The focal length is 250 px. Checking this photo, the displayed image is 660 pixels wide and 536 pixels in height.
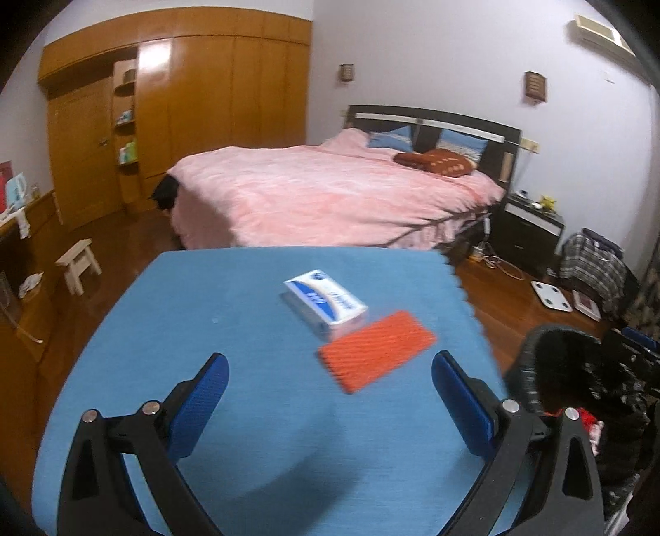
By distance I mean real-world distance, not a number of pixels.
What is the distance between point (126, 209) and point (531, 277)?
4054 millimetres

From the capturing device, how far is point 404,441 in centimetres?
19.3

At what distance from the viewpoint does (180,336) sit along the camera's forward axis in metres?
0.281

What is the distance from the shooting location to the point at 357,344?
27.5 centimetres

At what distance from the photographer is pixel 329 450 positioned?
0.186 m

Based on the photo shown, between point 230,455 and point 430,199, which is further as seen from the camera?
point 430,199

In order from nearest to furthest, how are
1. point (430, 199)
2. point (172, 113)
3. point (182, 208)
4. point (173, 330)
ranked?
point (173, 330) → point (430, 199) → point (182, 208) → point (172, 113)

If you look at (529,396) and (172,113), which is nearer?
(529,396)

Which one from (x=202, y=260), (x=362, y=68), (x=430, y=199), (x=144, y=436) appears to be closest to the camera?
(x=144, y=436)

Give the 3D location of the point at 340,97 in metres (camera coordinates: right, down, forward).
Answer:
(0.129, -2.264, 2.523)

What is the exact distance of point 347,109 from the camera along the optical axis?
2538 mm

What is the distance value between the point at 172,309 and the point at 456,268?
4.997 feet

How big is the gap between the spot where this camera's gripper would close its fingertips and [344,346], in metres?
0.147

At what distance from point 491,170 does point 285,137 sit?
8.605 ft

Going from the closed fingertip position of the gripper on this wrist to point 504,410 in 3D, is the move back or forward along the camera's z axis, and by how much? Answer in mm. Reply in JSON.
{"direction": "back", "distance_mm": 71}

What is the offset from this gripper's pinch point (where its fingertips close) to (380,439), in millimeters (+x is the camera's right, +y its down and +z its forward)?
(47, 111, 65)

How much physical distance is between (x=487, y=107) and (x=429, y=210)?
1596mm

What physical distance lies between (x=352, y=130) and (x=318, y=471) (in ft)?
9.092

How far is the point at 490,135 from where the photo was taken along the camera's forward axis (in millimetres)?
1512

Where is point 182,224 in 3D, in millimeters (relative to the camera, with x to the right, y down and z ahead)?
(-851, -326, 1257)

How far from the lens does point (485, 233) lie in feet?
4.755

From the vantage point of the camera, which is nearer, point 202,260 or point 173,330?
point 173,330

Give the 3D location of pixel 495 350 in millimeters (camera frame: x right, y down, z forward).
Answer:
(719, 304, 903)

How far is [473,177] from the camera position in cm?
148.6

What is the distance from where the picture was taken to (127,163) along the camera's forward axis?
1.904 metres

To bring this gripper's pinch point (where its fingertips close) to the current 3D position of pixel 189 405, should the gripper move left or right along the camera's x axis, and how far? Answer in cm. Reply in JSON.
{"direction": "left", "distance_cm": 4.8}

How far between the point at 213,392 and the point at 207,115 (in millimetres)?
3157
